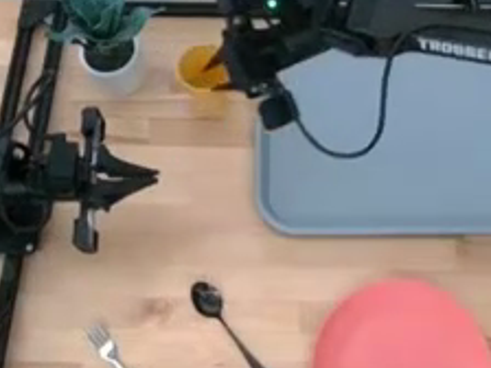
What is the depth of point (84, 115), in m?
0.89
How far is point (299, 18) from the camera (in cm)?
79.7
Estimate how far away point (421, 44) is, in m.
0.76
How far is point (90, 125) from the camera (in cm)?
88.3
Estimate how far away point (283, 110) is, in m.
0.88
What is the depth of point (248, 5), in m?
0.89
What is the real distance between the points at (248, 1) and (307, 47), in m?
0.12
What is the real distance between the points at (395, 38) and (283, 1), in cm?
13.1
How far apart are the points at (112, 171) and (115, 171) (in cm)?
0.3
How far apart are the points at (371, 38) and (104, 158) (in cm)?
36.6
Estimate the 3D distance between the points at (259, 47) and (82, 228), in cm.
30.3
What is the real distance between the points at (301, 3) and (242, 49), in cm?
9.0
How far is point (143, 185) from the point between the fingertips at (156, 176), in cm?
2.0
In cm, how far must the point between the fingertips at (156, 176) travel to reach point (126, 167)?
4.0
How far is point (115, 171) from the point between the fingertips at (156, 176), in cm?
5.4
